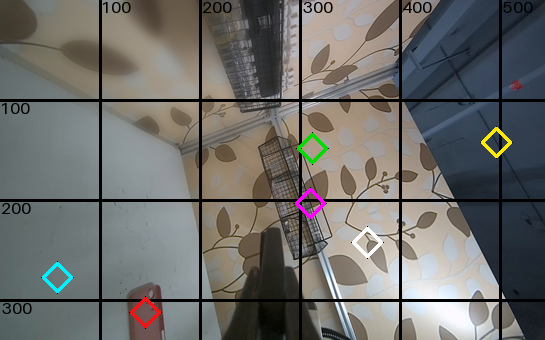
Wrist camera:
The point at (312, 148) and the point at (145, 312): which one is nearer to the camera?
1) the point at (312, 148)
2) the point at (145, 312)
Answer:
2
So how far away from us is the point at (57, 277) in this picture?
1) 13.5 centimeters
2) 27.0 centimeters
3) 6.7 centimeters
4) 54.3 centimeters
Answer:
2
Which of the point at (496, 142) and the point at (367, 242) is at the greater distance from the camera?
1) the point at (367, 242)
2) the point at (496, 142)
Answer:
2
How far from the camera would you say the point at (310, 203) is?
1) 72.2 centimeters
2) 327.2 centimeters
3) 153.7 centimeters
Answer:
1
